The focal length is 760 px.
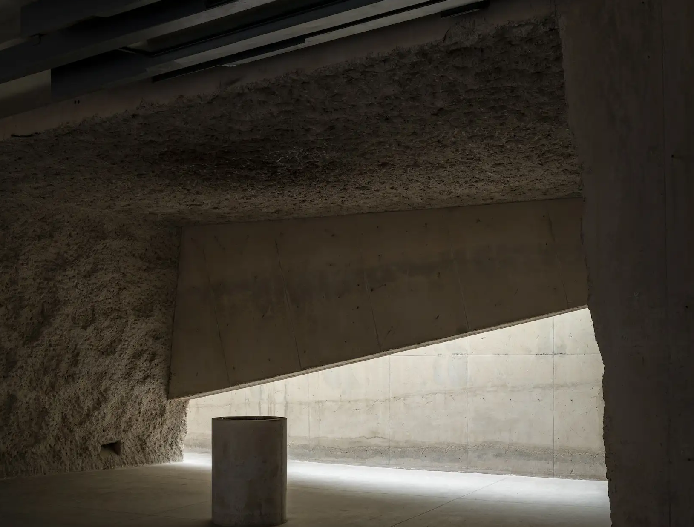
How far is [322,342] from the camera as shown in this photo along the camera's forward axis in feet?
27.2

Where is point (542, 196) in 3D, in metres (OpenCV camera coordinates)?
(1.88, -0.64, 7.28)

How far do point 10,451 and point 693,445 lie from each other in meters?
6.96

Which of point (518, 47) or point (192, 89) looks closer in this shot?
point (518, 47)

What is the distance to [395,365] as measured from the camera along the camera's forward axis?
10.4m

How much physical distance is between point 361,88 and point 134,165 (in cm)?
260

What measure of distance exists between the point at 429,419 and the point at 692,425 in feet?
24.2

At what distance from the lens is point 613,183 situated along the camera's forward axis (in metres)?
3.05

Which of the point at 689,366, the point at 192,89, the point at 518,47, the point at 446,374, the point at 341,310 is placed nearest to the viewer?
the point at 689,366

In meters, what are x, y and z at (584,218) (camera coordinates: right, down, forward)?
(0.98, -0.19, 3.11)

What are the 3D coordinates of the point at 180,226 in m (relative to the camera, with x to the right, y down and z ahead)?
(-2.01, -0.44, 9.22)

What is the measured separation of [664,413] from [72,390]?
22.6ft

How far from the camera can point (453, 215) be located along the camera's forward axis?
7.73 metres

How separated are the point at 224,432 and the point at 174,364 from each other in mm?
3695

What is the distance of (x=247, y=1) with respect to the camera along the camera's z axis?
3357mm

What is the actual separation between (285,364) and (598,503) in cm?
356

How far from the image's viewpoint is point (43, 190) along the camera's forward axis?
23.5ft

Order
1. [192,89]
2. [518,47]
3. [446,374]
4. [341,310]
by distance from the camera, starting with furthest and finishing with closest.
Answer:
1. [446,374]
2. [341,310]
3. [192,89]
4. [518,47]

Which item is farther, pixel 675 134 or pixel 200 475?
pixel 200 475

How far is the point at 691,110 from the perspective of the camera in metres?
2.89

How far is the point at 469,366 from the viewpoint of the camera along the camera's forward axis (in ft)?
32.3

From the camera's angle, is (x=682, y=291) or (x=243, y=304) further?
(x=243, y=304)

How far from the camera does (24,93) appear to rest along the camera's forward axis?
16.0 ft
